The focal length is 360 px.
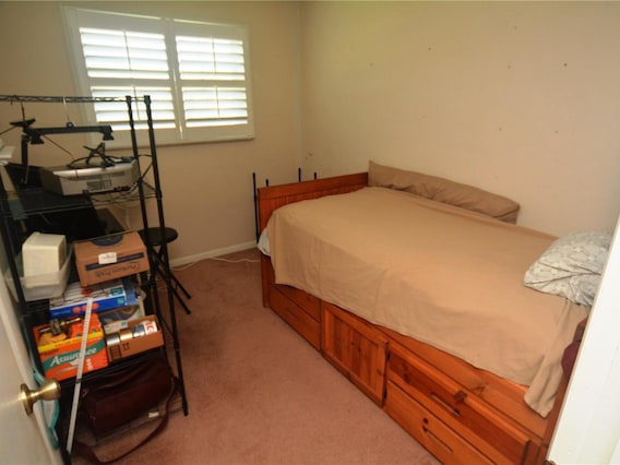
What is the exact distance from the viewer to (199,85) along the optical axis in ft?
10.1

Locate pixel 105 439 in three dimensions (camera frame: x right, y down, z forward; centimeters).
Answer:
(-94, 95, 169)

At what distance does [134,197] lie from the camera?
1601 millimetres

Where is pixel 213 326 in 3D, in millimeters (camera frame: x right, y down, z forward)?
(-664, 652, 2511)

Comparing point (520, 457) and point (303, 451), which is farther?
point (303, 451)

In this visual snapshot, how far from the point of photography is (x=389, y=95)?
279cm

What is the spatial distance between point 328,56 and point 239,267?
212 centimetres

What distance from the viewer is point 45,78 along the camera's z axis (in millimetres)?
2540

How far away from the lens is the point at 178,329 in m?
2.48

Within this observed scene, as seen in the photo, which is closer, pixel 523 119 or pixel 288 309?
pixel 523 119

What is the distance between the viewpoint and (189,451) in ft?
5.36

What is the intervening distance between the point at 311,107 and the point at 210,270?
6.18ft

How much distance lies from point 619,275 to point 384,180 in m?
2.44

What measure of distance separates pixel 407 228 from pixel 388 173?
908 millimetres

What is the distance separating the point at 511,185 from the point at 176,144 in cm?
258

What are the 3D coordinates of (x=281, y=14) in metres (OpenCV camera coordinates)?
(-0.26, -2.01, 3.33)

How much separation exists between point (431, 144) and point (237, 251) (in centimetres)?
215

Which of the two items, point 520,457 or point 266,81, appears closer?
point 520,457

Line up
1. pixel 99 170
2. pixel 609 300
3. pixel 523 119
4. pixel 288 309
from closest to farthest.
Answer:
pixel 609 300 → pixel 99 170 → pixel 523 119 → pixel 288 309

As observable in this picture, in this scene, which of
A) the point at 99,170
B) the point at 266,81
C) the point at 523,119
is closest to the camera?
the point at 99,170

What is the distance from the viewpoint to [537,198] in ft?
6.59

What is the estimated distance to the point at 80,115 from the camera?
2.69 m

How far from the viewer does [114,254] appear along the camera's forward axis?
146 centimetres
